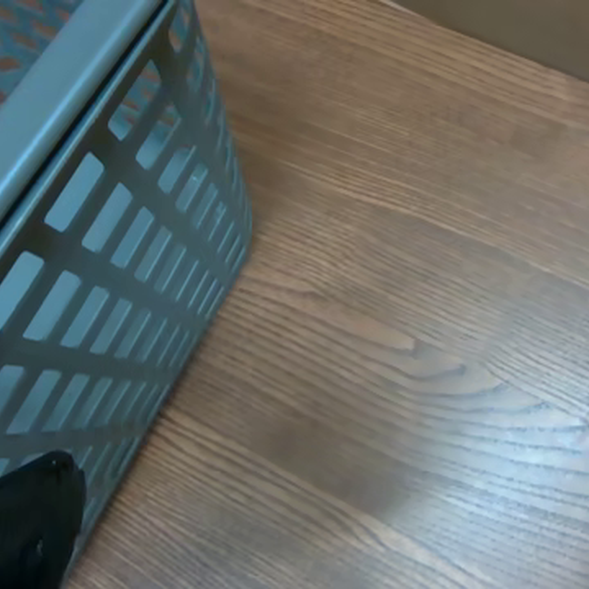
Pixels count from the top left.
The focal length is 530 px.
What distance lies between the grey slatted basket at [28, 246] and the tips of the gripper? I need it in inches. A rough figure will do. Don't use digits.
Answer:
five inches
